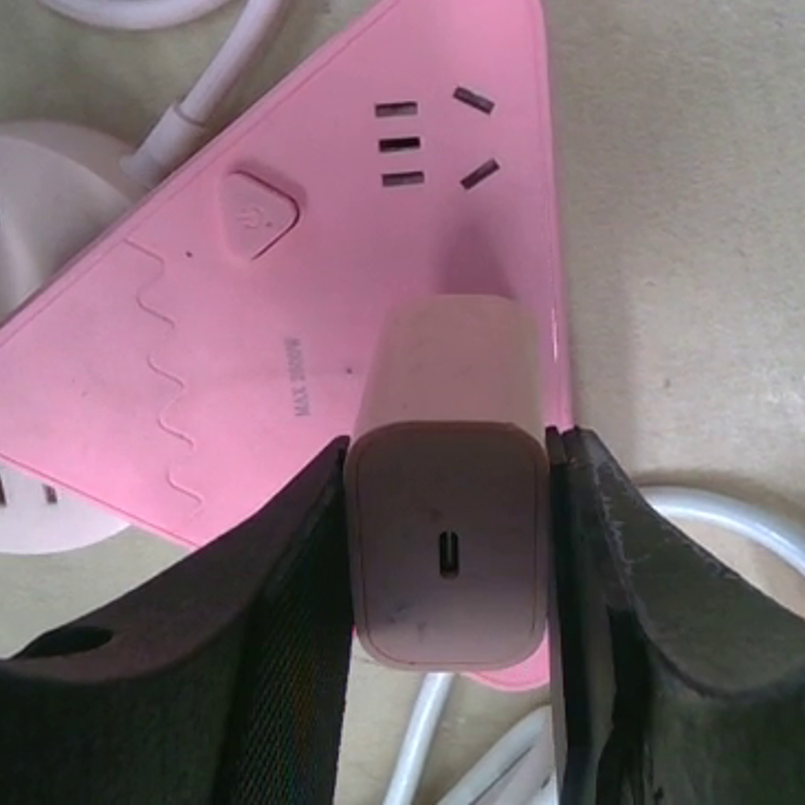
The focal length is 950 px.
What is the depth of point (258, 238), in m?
0.177
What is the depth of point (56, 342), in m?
0.182
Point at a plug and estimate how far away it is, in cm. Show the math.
Location: (449, 462)
Edge pixels: (346, 482), (548, 482)
Size in the image = 548 - 346 = 202 px
True size ≈ 2.6 cm
Depth = focal length · true size / size in the image = 950 · 2.6 / 202 = 12.2 cm
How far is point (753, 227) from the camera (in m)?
0.204
